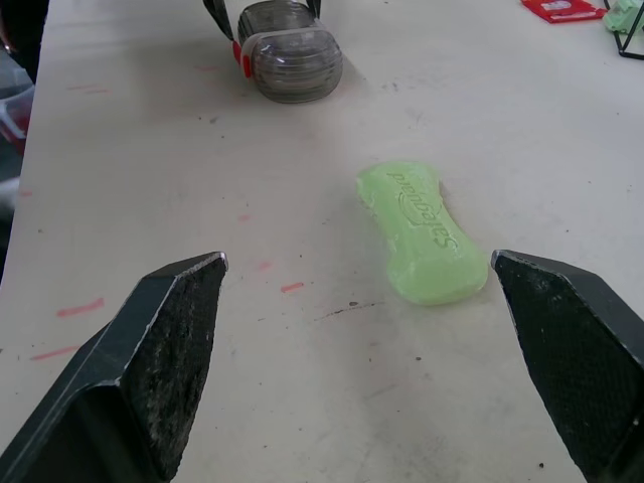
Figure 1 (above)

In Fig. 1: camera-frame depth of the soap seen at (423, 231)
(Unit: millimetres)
197 mm.
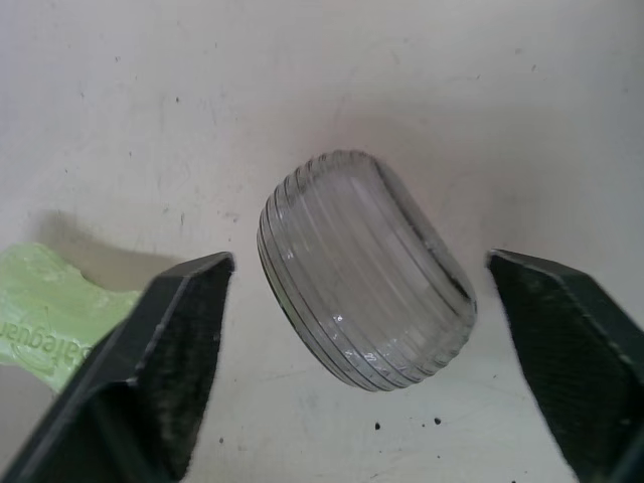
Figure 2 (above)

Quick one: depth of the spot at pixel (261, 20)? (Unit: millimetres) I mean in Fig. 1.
307 mm.
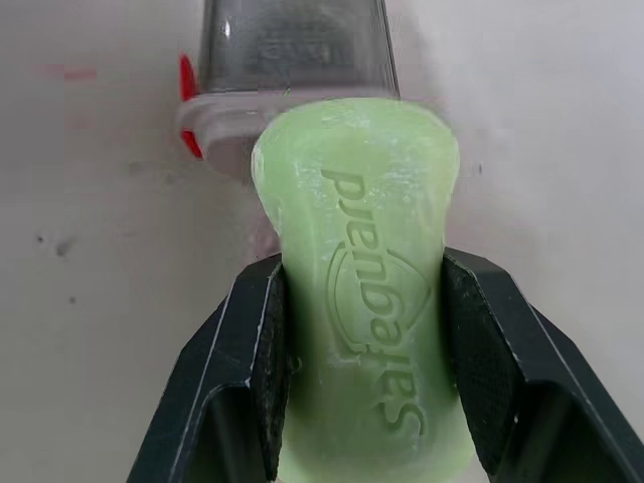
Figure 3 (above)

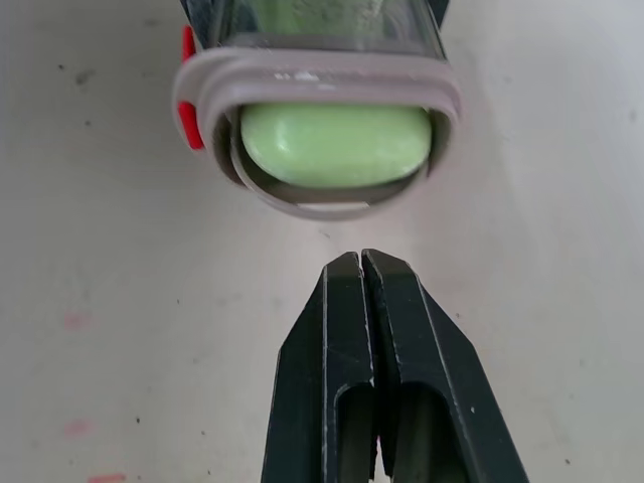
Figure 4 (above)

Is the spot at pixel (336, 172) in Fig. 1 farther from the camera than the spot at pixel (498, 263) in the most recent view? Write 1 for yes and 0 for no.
1
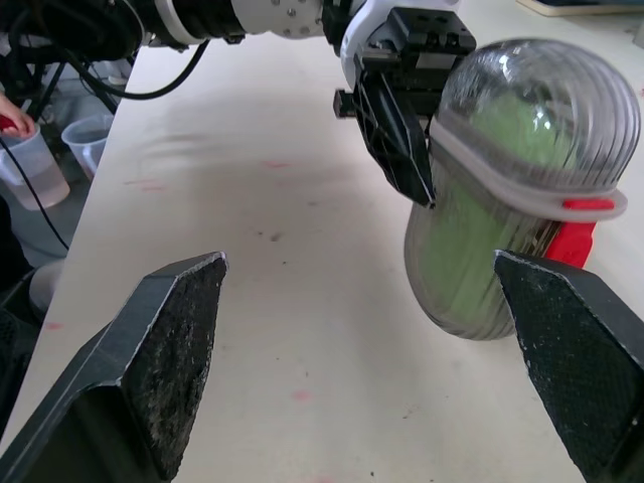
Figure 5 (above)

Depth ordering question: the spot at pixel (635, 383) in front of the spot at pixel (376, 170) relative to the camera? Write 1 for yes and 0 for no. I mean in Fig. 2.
1
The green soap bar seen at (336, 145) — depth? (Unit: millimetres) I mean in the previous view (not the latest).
81 mm.
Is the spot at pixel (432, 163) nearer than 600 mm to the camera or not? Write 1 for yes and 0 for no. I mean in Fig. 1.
1
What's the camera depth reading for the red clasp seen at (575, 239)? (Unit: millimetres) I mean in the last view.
133 mm.
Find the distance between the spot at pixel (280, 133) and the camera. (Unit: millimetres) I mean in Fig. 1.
281 mm.
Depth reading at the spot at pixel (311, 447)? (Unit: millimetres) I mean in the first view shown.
147 mm.
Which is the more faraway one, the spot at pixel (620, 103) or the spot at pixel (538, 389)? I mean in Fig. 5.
The spot at pixel (620, 103).
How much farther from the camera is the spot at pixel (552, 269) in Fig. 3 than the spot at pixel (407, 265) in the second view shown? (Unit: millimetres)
39 mm.
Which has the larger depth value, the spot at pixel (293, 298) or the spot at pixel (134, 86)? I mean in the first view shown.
The spot at pixel (134, 86).
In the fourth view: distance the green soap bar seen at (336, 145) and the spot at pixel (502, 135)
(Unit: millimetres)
111 mm.
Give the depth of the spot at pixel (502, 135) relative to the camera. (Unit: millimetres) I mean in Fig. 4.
161 mm.
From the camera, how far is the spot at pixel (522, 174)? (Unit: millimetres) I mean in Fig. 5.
124 mm.
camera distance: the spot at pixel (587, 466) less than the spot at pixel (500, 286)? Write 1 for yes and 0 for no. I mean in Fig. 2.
1
